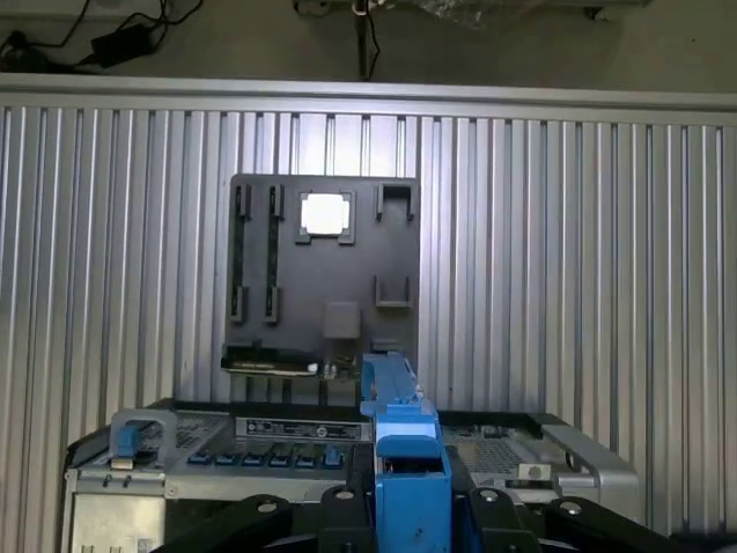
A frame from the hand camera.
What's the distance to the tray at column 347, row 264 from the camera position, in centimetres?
48.8 cm.
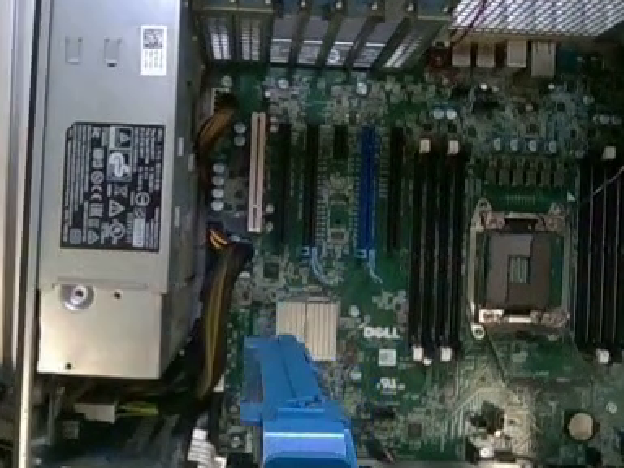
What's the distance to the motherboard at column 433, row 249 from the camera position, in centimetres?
48.2 cm.
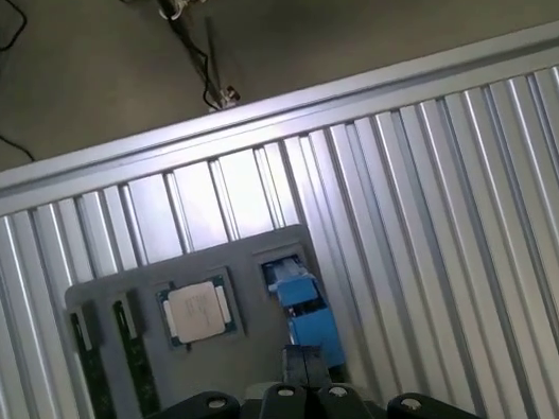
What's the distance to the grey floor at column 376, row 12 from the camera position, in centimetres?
118.7 cm.
